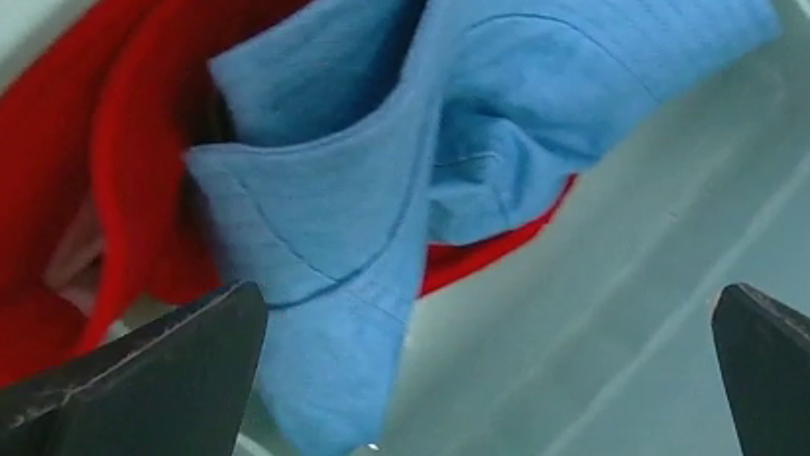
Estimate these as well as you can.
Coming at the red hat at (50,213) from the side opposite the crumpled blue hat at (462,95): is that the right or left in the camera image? left
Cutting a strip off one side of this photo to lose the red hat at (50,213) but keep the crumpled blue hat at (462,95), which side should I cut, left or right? left
